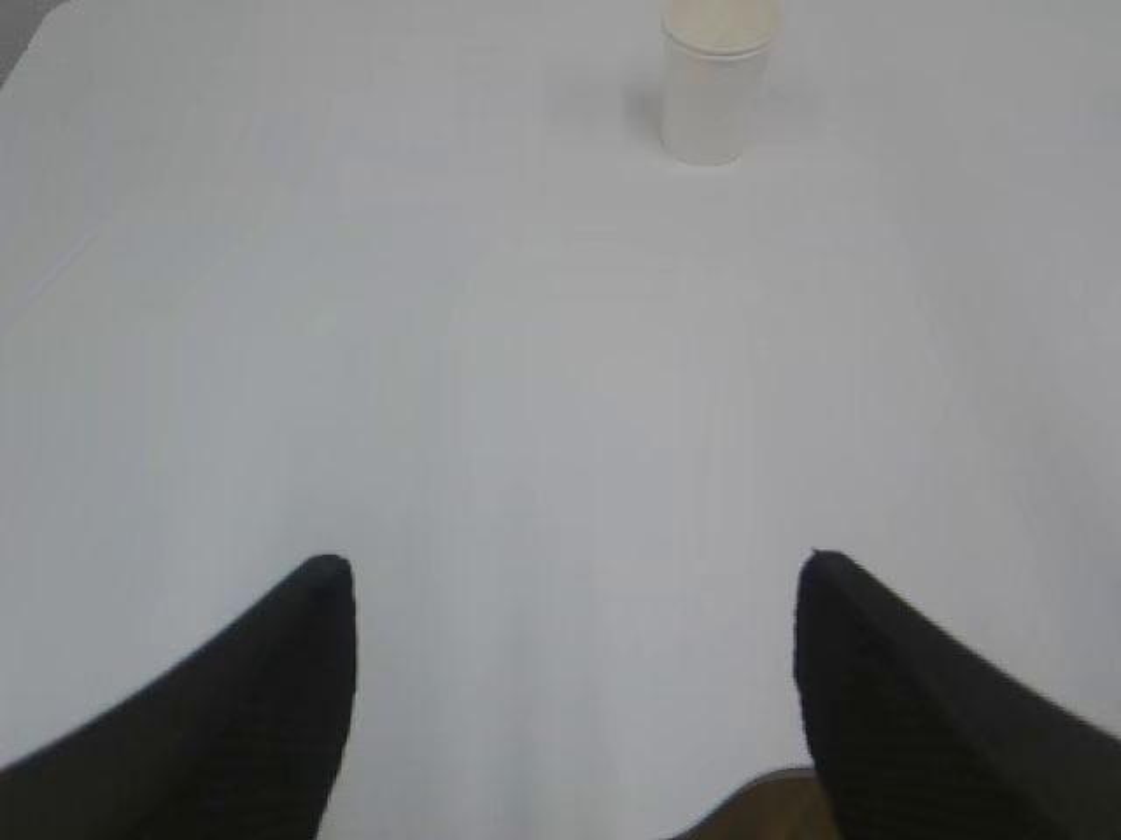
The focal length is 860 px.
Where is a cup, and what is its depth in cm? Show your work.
Pixel: (715, 79)
Edge pixels: (663, 81), (761, 83)
Span in pixels = √((761 - 663)² + (83 - 81)²) = 98 px
Actual span ≈ 5.7 cm
Distance from the camera = focal length × actual span / span in pixels = 860 × 5.7 / 98 = 50.0 cm
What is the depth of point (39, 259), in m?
0.489
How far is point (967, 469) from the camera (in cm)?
40.9
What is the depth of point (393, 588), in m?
0.369
